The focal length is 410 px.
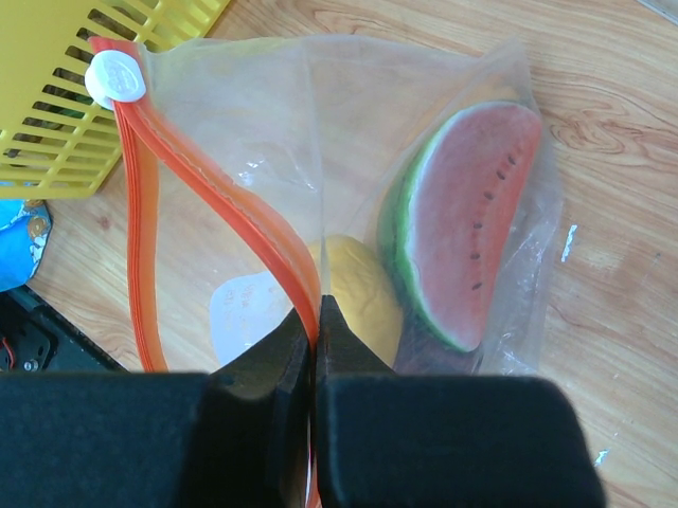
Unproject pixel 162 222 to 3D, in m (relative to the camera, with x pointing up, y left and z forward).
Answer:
(0.027, 0.165, 0.391)

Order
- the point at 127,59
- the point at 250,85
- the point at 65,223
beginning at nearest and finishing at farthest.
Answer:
1. the point at 127,59
2. the point at 250,85
3. the point at 65,223

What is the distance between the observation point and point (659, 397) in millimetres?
257

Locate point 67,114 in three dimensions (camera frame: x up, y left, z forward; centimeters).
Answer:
(10.8, 21.2, 32.2)

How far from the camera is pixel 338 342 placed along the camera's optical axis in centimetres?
9.8

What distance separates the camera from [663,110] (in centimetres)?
25.6

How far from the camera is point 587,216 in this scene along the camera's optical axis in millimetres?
271

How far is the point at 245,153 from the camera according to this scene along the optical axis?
0.365m

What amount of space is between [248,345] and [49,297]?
0.254 meters

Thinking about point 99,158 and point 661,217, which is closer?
point 661,217

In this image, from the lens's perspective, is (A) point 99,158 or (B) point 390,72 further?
(A) point 99,158

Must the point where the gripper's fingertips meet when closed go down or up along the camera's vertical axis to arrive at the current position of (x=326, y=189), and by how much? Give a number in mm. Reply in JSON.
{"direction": "up", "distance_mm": 70}

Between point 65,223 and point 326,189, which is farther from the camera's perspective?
point 65,223

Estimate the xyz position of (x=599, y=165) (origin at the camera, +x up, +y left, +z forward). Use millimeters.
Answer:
(56, -173, 268)

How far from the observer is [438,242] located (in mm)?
252

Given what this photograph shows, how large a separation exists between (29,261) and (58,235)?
5.1 cm

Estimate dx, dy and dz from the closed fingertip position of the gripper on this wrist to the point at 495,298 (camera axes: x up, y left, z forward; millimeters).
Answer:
(-14, -119, 141)

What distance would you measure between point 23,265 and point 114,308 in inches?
5.34

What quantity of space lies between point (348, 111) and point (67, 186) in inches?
10.55

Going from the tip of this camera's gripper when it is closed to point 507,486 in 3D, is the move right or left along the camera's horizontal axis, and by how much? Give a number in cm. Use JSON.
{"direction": "right", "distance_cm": 1.8}

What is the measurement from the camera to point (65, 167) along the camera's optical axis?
35.8 cm

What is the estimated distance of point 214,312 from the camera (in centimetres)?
37.0

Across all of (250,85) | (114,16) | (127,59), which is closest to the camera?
(127,59)

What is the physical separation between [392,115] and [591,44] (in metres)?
0.139

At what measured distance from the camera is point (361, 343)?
0.098 meters

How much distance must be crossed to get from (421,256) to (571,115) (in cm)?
14.4

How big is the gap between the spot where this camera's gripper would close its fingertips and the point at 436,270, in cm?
12.6
